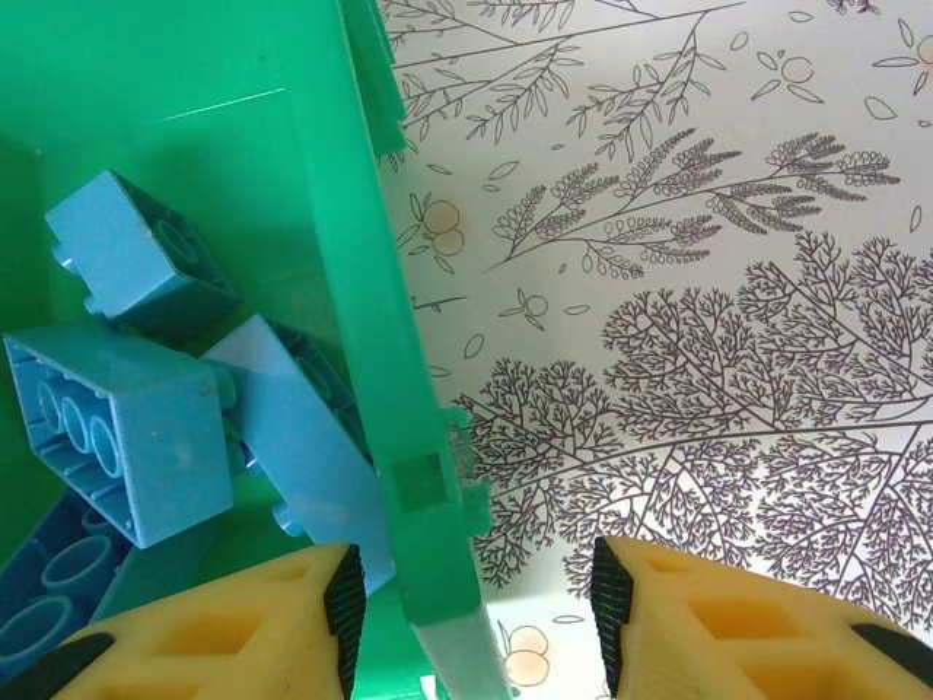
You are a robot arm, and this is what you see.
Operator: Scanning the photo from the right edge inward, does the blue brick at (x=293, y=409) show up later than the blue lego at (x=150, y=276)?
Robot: No
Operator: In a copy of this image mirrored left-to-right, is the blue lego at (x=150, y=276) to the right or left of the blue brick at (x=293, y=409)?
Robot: Right
